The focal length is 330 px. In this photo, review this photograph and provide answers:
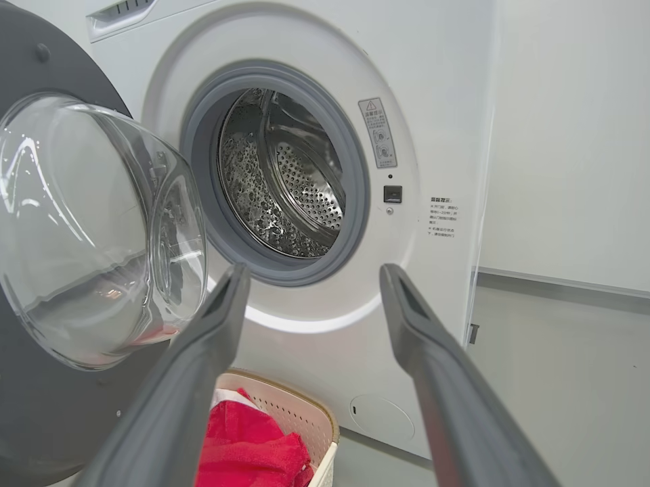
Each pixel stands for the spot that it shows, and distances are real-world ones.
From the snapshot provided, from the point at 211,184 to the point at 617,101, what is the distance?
2.745ft

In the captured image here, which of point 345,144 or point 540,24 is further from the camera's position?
point 540,24

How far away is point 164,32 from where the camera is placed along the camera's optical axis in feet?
1.277

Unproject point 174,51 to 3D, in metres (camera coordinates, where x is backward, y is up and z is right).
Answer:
(-0.407, 0.246, -0.192)

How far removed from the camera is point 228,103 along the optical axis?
0.451m

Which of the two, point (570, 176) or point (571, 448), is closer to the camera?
point (571, 448)

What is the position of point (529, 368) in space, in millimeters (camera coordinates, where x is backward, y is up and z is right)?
(-721, -259, 421)

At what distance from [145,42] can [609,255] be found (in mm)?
1059

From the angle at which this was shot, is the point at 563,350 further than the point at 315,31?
Yes

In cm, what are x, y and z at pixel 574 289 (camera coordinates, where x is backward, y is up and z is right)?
(-97.6, -13.0, 69.4)

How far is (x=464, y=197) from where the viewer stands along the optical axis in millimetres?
345

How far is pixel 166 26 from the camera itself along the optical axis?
0.383 meters

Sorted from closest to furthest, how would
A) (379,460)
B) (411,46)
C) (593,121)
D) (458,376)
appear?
1. (458,376)
2. (411,46)
3. (379,460)
4. (593,121)

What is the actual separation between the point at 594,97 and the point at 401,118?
644mm

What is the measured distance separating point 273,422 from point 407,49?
22.19 inches

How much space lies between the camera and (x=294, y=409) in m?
0.534

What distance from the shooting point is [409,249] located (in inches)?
15.72

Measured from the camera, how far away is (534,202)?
86.6 centimetres

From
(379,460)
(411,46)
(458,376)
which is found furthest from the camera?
(379,460)

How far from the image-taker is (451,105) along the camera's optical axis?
316 millimetres

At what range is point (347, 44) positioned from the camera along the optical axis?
33.5 centimetres

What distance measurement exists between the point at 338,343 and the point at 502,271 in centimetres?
67.6

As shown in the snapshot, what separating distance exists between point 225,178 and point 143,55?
0.668 feet
